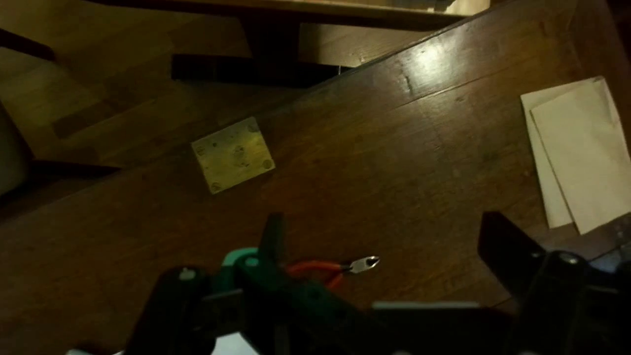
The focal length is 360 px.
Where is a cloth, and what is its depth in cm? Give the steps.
Location: (584, 155)
Edge pixels: (566, 84), (597, 227)
Span in pixels = sqrt((597 - 566)^2 + (227 - 84)^2) = 146 px
Real span: about 18.8 cm
Depth = focal length * real span / span in pixels = 360 * 18.8 / 146 = 46.4 cm
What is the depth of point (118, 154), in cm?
117.2
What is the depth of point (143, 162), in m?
0.42
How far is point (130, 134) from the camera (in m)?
1.17
